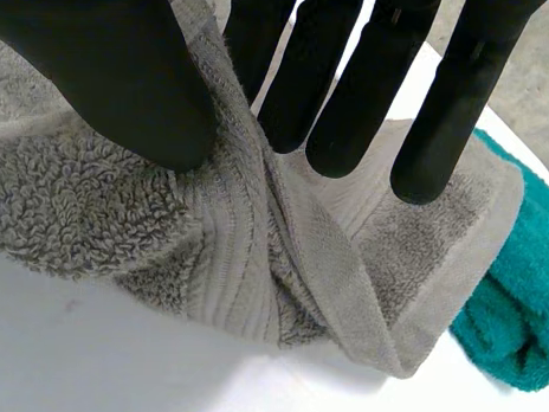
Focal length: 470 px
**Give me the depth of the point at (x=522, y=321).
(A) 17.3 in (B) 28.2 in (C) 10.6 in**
C

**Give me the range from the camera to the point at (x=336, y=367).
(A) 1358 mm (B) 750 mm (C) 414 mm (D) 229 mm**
D

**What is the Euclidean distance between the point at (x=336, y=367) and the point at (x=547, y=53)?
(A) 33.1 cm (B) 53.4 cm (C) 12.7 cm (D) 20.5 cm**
B

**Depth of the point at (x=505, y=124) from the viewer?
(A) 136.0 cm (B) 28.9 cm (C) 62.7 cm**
C

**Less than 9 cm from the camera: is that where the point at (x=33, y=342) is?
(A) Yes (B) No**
B

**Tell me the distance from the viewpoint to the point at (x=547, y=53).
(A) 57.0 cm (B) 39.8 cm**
A

